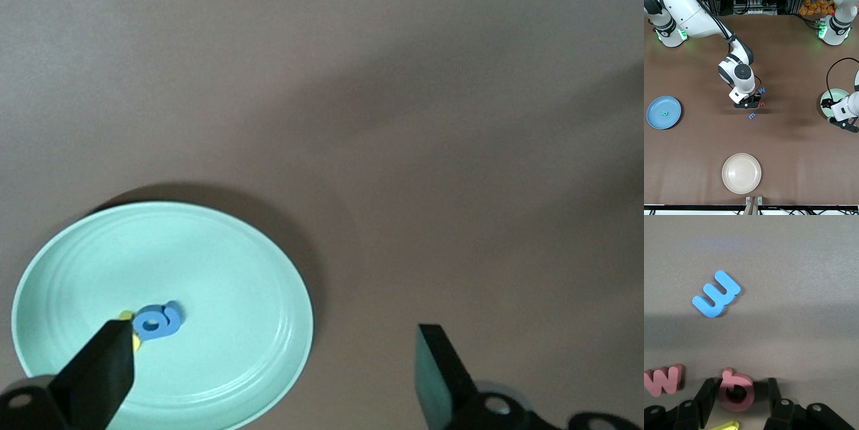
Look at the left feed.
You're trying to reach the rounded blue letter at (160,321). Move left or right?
left
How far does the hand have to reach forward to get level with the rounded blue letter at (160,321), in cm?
~16.9 centimeters
